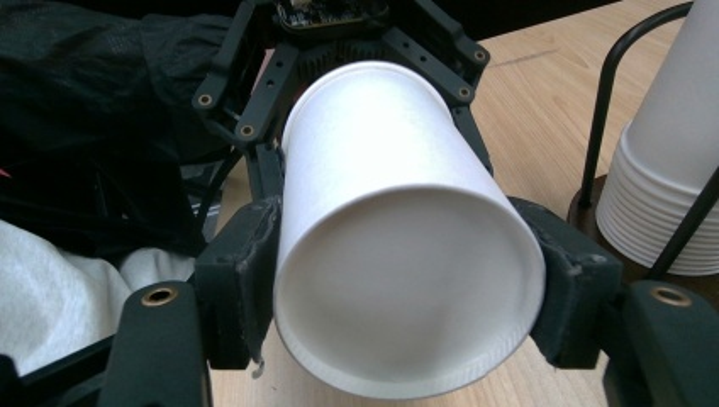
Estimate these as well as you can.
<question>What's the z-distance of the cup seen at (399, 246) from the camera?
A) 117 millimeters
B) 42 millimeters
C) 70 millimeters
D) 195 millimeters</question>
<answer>C)</answer>
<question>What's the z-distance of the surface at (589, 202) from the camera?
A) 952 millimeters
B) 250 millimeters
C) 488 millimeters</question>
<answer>B)</answer>
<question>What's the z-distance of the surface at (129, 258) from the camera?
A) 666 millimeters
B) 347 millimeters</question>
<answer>B)</answer>
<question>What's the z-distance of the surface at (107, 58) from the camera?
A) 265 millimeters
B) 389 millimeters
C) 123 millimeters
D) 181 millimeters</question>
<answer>A)</answer>
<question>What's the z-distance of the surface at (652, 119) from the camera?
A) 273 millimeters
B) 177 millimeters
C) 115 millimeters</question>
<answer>B)</answer>
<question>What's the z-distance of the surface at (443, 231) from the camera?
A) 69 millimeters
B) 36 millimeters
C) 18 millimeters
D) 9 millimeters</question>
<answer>A)</answer>
